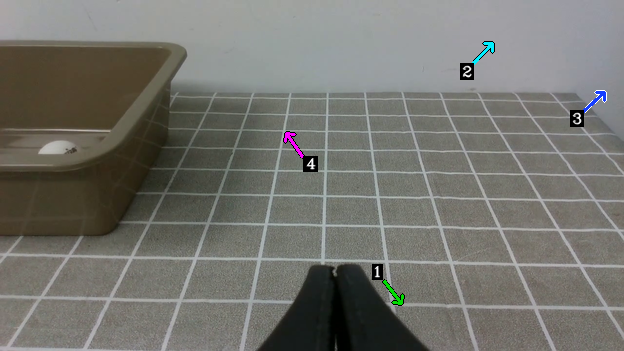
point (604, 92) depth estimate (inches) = 23.2
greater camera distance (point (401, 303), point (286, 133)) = point (286, 133)
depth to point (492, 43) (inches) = 21.8
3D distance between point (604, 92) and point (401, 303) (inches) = 18.5
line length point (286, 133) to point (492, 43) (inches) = 11.2
